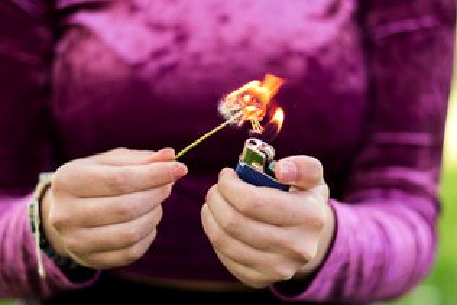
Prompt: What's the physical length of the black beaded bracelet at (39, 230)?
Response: About 7.0 cm

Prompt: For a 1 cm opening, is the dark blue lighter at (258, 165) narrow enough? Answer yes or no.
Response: No

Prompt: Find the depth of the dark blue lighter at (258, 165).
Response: About 84.5 cm

